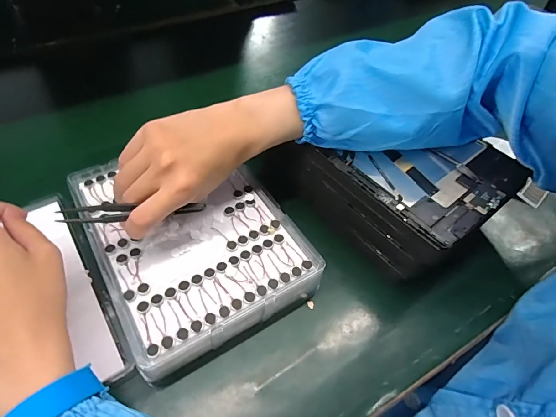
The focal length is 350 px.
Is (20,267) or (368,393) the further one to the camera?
(368,393)

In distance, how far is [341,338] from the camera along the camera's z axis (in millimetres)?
321

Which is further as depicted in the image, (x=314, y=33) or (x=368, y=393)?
(x=314, y=33)

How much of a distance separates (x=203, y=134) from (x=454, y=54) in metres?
0.229

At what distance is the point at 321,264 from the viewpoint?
312mm

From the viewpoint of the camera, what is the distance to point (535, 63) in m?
0.286

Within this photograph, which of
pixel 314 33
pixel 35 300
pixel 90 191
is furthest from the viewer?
pixel 314 33

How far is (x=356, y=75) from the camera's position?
309 millimetres

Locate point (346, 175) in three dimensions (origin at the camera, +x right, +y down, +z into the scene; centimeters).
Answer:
(6.3, -3.1, 33.3)

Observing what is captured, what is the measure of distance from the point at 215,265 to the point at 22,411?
0.162 m

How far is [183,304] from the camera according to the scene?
282 mm

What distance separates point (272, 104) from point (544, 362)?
0.296 metres

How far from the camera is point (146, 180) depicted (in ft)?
0.887

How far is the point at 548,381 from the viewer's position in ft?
0.906

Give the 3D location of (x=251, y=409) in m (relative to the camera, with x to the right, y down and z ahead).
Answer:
(-0.021, 0.158, 0.275)

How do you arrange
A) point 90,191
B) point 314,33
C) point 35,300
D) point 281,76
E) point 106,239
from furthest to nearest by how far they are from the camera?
point 314,33, point 281,76, point 90,191, point 106,239, point 35,300

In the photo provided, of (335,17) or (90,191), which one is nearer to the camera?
(90,191)

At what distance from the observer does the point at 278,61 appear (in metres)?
0.617

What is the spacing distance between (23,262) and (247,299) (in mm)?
168

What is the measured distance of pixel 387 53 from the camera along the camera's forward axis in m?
0.339

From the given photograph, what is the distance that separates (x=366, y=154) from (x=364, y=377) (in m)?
0.200

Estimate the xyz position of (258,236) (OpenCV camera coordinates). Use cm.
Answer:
(-1.9, 2.6, 33.0)

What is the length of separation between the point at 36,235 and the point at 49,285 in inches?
1.90
